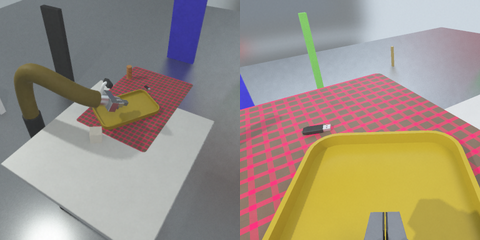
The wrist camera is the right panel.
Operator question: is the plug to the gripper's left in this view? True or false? true
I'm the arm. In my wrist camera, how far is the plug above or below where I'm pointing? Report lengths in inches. up by 1.9
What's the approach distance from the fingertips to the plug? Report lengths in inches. 7.3
